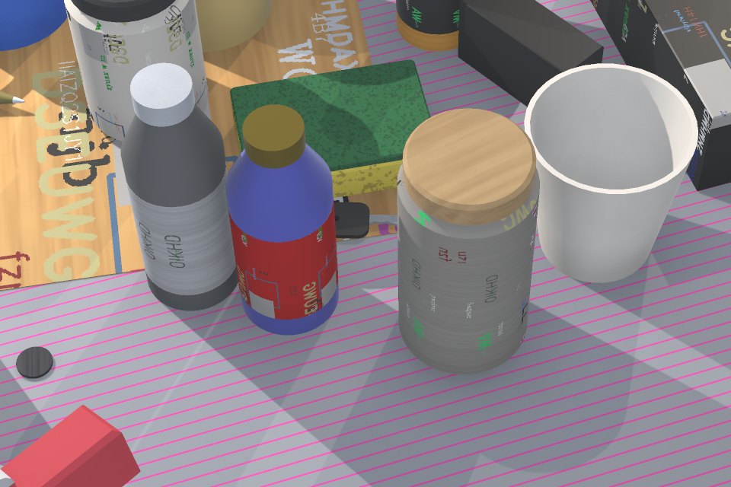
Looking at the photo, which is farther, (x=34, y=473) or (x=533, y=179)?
(x=533, y=179)

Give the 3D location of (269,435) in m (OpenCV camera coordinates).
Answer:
(-0.049, 0.100, 0.879)

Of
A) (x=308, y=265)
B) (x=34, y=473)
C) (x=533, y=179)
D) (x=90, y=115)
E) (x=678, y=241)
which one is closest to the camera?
(x=34, y=473)

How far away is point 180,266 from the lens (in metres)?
0.895

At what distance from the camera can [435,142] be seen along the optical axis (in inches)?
31.83

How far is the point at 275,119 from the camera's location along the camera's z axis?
82.5cm

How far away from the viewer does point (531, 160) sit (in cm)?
80.1

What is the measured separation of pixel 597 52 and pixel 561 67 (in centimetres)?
2.5

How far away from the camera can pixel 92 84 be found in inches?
38.02

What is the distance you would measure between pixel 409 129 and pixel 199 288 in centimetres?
15.3

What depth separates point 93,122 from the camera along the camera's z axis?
101.2cm

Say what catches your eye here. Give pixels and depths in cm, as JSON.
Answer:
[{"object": "bottle", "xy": [178, 192], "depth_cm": 84.5}, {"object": "coin", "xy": [34, 362], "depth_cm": 90.7}]

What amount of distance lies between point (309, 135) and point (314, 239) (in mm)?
117

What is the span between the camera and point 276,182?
0.829m

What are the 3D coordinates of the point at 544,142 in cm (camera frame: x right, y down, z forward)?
(9.6, -5.4, 91.6)

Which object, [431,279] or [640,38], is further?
[640,38]

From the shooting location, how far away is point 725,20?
37.93 inches

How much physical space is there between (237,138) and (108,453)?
397mm
